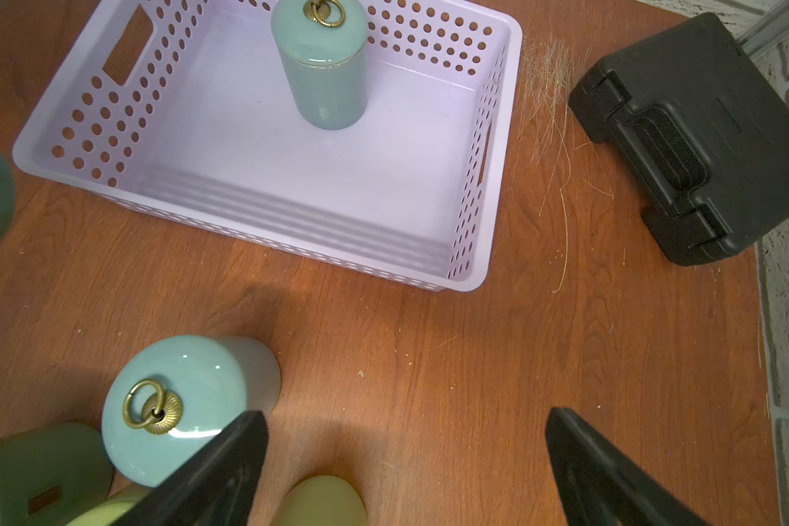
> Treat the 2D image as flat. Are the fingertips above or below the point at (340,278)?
below
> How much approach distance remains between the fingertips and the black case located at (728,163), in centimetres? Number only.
24.4
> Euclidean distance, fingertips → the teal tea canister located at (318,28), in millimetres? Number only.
272
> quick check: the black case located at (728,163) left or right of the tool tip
right
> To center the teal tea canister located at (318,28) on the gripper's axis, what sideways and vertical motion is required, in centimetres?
7.4 to the left and 13.6 up
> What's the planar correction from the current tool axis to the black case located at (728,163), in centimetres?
31.8 to the right and 3.6 up
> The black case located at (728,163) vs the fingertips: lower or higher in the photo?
higher
